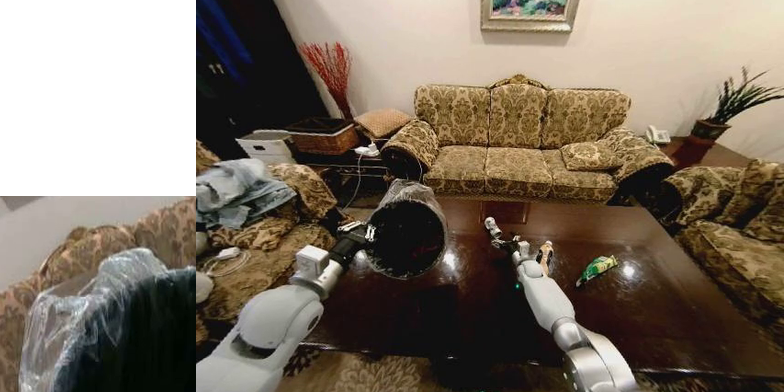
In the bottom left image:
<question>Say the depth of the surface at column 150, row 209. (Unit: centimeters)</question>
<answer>About 237.1cm</answer>
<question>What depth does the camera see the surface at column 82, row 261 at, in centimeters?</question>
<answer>About 194.3cm</answer>
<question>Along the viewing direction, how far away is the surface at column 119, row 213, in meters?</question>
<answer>About 2.308m</answer>
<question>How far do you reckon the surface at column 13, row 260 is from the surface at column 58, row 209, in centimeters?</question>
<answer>About 37.8cm</answer>
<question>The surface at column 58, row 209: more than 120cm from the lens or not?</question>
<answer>Yes</answer>
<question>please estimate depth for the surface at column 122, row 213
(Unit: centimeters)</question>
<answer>About 231.5cm</answer>
